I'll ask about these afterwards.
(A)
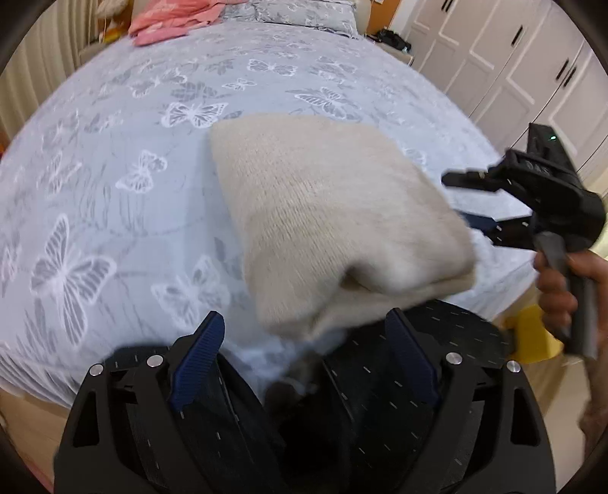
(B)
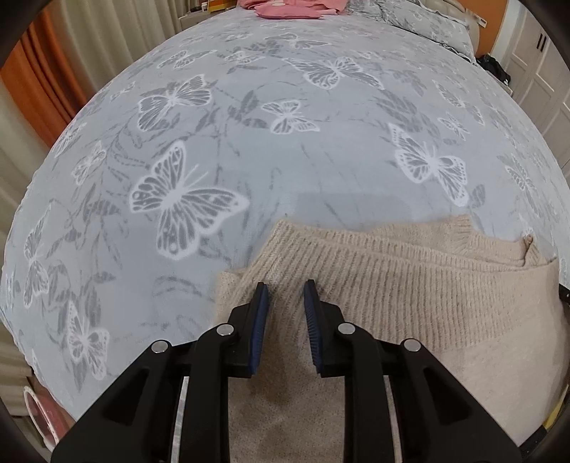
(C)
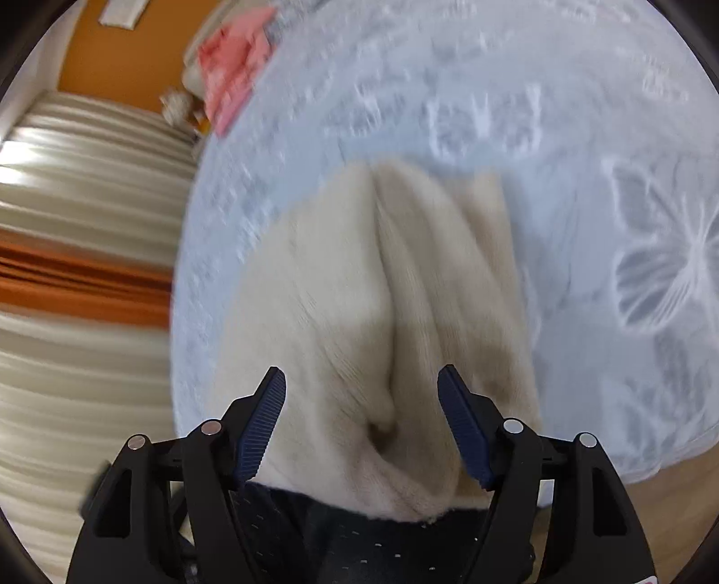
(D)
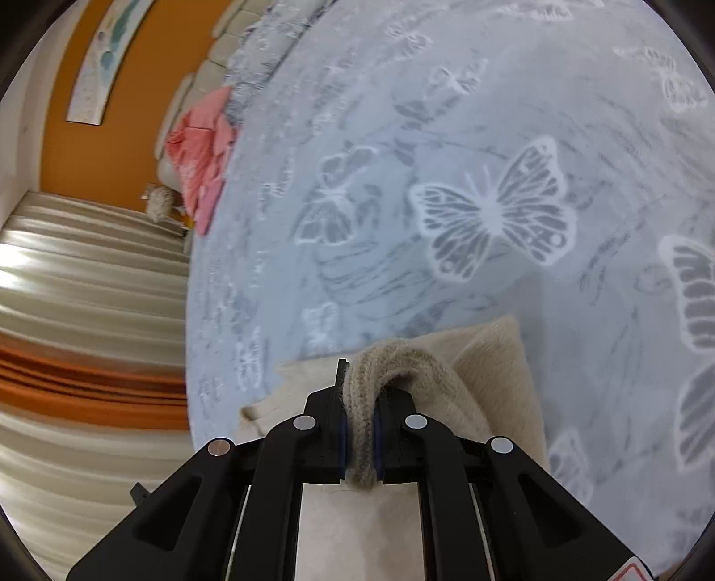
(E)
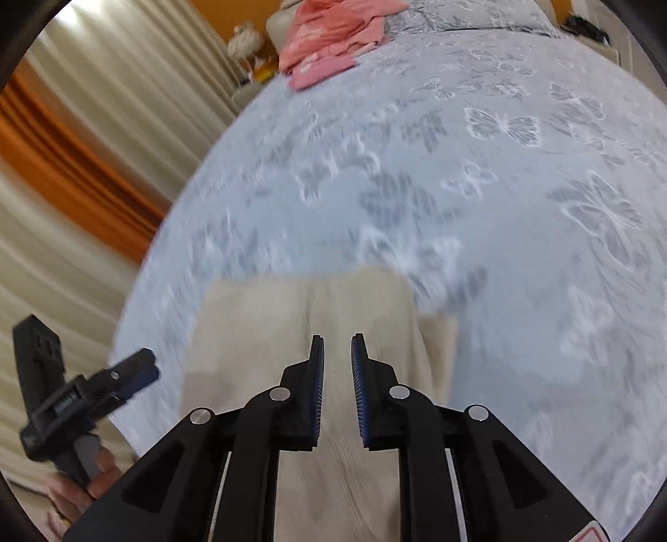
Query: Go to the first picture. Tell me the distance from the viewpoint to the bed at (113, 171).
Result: The z-distance from the camera to the bed at (113, 171) is 23.0 centimetres.
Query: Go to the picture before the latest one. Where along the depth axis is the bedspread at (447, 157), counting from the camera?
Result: Measured from the camera, the bedspread at (447, 157) is 17.9 centimetres away.
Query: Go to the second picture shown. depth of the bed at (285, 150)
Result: The picture puts the bed at (285, 150) at a depth of 19.4 centimetres.
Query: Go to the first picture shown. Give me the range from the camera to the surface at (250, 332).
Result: The z-distance from the camera to the surface at (250, 332) is 19.2 centimetres.
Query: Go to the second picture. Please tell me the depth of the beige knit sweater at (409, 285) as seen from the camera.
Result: Measured from the camera, the beige knit sweater at (409, 285) is 12.7 centimetres away.
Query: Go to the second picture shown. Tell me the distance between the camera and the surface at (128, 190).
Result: The depth of the surface at (128, 190) is 17.5 centimetres.
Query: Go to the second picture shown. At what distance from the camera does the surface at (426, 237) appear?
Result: Looking through the camera, the surface at (426, 237) is about 14.5 centimetres away.
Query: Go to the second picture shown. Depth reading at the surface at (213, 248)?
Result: The distance between the camera and the surface at (213, 248) comes out to 15.3 centimetres.
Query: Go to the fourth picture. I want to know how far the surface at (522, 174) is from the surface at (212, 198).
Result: The distance separating the surface at (522, 174) and the surface at (212, 198) is roughly 110.7 centimetres.
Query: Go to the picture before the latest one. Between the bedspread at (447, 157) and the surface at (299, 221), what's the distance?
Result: The bedspread at (447, 157) and the surface at (299, 221) are 21.0 centimetres apart.
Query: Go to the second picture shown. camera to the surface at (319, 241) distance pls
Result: The estimated depth of the surface at (319, 241) from the camera is 14.4 centimetres.
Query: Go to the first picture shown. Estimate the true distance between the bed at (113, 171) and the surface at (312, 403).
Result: As the crow flies, the bed at (113, 171) to the surface at (312, 403) is 36.4 centimetres.
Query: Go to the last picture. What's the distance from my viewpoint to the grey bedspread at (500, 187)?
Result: The z-distance from the camera to the grey bedspread at (500, 187) is 24.1 centimetres.
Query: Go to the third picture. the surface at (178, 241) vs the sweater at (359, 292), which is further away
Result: Comparing how far the surface at (178, 241) and the sweater at (359, 292) are from the camera, the farther is the surface at (178, 241).
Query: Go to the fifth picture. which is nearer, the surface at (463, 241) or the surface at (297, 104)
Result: The nearer to the camera, of the surface at (463, 241) and the surface at (297, 104), is the surface at (463, 241).
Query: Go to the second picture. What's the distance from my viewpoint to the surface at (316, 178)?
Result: The surface at (316, 178) lies at roughly 18.0 centimetres from the camera.
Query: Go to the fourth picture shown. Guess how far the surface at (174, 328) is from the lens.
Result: The distance from the camera to the surface at (174, 328) is 155.9 centimetres.
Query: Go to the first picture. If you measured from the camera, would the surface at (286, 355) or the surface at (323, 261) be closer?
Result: Of the surface at (286, 355) and the surface at (323, 261), the camera is closer to the surface at (323, 261).
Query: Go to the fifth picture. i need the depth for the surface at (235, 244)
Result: The surface at (235, 244) lies at roughly 40.3 centimetres from the camera.
